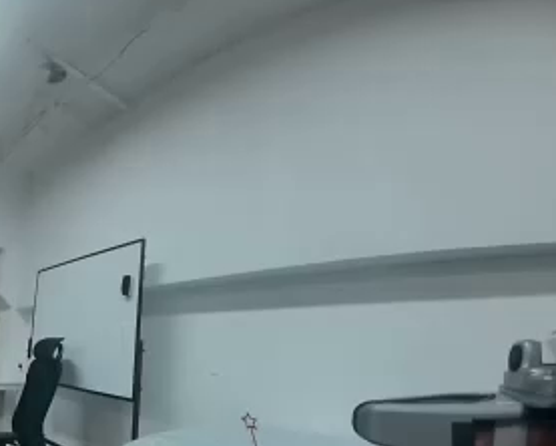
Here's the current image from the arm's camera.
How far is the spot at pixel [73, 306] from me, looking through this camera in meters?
1.62
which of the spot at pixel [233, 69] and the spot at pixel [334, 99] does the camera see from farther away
spot at pixel [233, 69]
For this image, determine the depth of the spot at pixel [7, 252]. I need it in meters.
2.35
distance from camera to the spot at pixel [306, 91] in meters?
1.79
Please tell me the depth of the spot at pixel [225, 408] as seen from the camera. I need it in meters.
1.36
